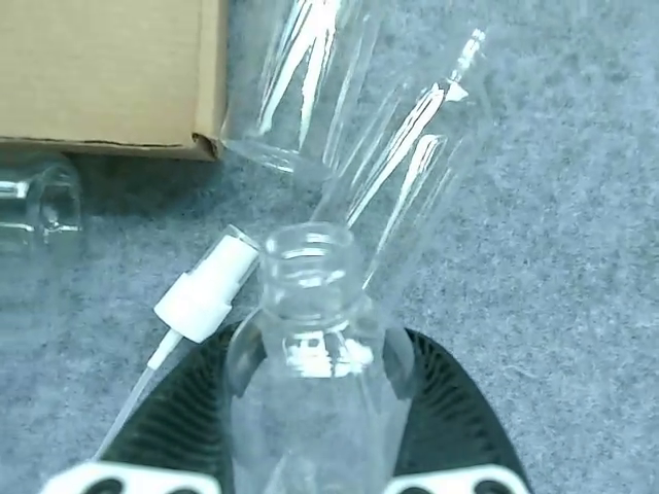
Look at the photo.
How far do you reckon the point at (139,433) is from the point at (83,316)?
1) 11.5 cm 2) 5.6 cm 3) 2.7 cm 4) 1.3 cm
=> 1
I want to know how far the point at (83,316) is from the camera.
1) 17.6 cm 2) 33.0 cm
=> 1
Tell which is farther away: the point at (139,433) or the point at (142,51).
1) the point at (142,51) 2) the point at (139,433)
=> 1
depth of the point at (131,286)
1) 17.8 cm 2) 10.4 cm
=> 1
